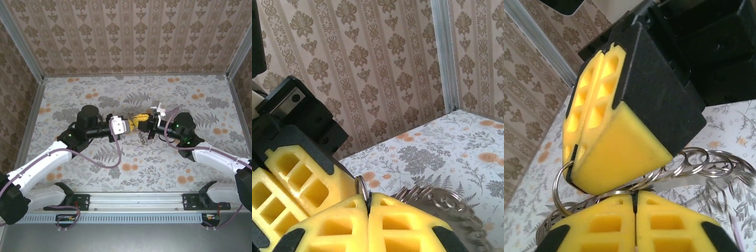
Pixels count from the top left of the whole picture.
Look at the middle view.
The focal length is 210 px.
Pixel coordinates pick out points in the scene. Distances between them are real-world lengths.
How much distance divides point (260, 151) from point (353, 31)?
0.627m

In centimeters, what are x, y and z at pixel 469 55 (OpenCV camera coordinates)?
(30.9, -23.9, 70.8)

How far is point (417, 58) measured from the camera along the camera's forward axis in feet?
2.494

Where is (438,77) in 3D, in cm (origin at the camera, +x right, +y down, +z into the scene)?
(23.7, -19.1, 81.8)

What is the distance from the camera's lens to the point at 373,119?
2.524ft

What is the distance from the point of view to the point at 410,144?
0.659 metres

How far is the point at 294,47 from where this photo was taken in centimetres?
60.3

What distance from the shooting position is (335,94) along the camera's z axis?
0.690m

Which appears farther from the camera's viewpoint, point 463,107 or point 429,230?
point 463,107

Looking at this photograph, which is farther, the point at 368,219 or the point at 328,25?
the point at 328,25

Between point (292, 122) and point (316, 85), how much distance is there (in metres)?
0.547

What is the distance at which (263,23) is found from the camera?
55.5cm

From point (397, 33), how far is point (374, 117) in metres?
0.304

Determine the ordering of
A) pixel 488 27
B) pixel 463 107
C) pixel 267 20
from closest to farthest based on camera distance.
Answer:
pixel 267 20, pixel 488 27, pixel 463 107

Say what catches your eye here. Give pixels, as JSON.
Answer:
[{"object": "ring chain", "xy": [442, 202]}]

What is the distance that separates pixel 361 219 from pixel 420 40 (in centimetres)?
77.3

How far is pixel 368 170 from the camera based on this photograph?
1.921ft

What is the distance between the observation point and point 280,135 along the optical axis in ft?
0.370
